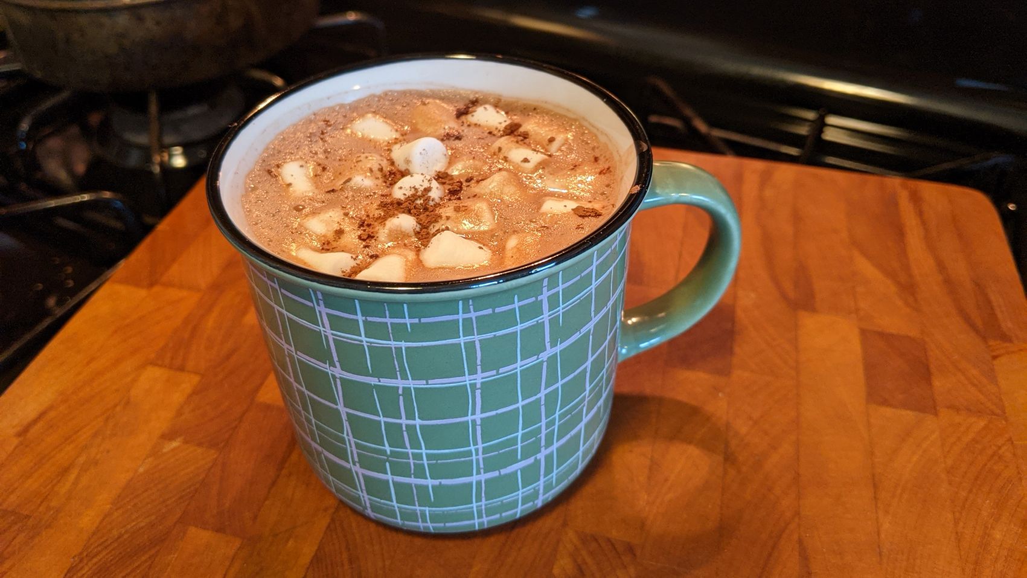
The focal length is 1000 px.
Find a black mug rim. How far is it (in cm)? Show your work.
Position in the image: (444, 284)
Opposite edges: (209, 205), (650, 167)
Apparent size = sqrt((650 - 209)^2 + (205 - 167)^2) = 443 px
True size: about 8.8 cm
Depth = focal length * true size / apparent size = 1000 * 8.8 / 443 = 19.9 cm
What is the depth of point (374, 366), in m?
0.200
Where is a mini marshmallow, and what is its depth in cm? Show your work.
Position in the image: (453, 252)
Opposite edges: (421, 250), (491, 253)
Apparent size = sqrt((491 - 421)^2 + (253 - 250)^2) = 70 px
True size: about 1.5 cm
Depth = focal length * true size / apparent size = 1000 * 1.5 / 70 = 21.4 cm
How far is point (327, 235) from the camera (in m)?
0.217
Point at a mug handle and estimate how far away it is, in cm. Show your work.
Position in the image: (706, 270)
Opposite edges: (659, 344), (710, 176)
Apparent size = sqrt((710 - 659)^2 + (344 - 176)^2) = 176 px
True size: about 4.3 cm
Depth = focal length * true size / apparent size = 1000 * 4.3 / 176 = 24.4 cm
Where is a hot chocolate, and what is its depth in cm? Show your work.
Position in the image: (430, 186)
Opposite edges: (243, 198), (615, 177)
Apparent size = sqrt((615 - 243)^2 + (198 - 177)^2) = 373 px
True size: about 8.7 cm
Depth = focal length * true size / apparent size = 1000 * 8.7 / 373 = 23.3 cm
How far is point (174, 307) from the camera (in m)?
0.299
